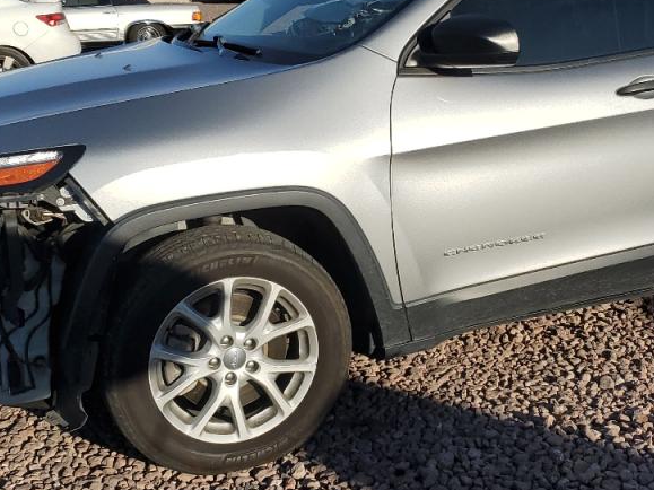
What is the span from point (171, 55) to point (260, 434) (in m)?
1.49

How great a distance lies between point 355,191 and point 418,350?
27.0 inches

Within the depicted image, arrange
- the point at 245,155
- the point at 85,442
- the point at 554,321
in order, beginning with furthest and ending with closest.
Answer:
the point at 554,321 → the point at 85,442 → the point at 245,155

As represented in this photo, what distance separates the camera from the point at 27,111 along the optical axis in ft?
11.4

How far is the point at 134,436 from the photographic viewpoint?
3448mm

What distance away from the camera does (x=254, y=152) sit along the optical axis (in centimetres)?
335

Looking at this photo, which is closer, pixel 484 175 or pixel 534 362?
pixel 484 175

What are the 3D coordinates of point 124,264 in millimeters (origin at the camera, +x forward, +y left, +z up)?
(3412, 638, -62)

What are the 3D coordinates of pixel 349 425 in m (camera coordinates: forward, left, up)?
(3.95, -0.09, -0.68)

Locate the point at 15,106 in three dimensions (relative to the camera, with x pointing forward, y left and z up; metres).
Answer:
(3.55, 1.02, 0.45)

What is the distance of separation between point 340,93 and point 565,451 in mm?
1465

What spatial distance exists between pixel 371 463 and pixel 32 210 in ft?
4.62

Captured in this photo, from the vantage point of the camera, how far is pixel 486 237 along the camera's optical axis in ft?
12.0

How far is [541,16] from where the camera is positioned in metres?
3.79

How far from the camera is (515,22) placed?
375 centimetres

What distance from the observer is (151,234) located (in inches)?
132

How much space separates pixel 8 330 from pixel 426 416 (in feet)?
5.00

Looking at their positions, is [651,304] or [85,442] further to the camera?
[651,304]

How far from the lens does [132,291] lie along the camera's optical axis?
3.33 metres

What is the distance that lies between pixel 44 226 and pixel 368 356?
1257 mm

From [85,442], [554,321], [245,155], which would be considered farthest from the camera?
[554,321]

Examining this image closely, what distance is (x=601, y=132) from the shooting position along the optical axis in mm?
3733
